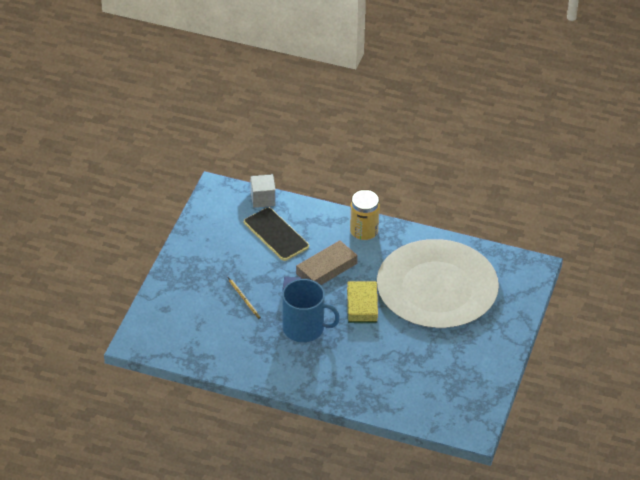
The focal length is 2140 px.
If I drew a straight line from the box at pixel x=327, y=263 to the mug at pixel x=305, y=311, how long would it be, in feet?
Answer: 0.7
Range to the box at pixel x=327, y=263, in feet?
Answer: 15.4
Distance of the phone at pixel x=276, y=234 from the lens, in feet?
Answer: 15.7
Which is the more distant of the mug at pixel x=305, y=311 and point x=554, y=416?
Answer: point x=554, y=416
Taking 30 feet as the threshold, is the jar at pixel x=364, y=215 beyond it from the camera?
Answer: no
Find the distance between point x=422, y=249 and the camera. Answer in feet.
Answer: 15.6
Camera-to-point x=283, y=239 range, in feet?
Answer: 15.7
If you measured straight from the jar at pixel x=364, y=215 to the phone at pixel x=276, y=234 with a ruler, what would you get, in feet?
Answer: 0.7
